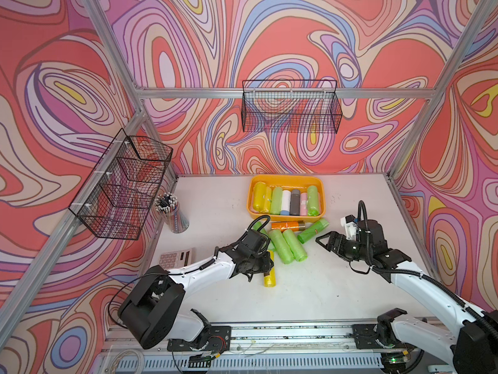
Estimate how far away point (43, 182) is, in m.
0.55
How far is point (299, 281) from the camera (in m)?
0.87
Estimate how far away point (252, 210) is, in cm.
100.6
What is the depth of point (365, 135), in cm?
108.6
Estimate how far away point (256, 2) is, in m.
0.72
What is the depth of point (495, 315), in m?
0.42
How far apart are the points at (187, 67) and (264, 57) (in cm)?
28.8
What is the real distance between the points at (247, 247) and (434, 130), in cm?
91.9
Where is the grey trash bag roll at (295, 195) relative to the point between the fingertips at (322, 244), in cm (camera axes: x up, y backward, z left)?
18.0, -26.1, 7.4
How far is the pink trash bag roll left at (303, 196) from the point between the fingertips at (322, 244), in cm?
30.4
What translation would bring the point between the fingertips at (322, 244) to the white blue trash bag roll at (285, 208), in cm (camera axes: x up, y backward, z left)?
11.9, -20.1, 12.3
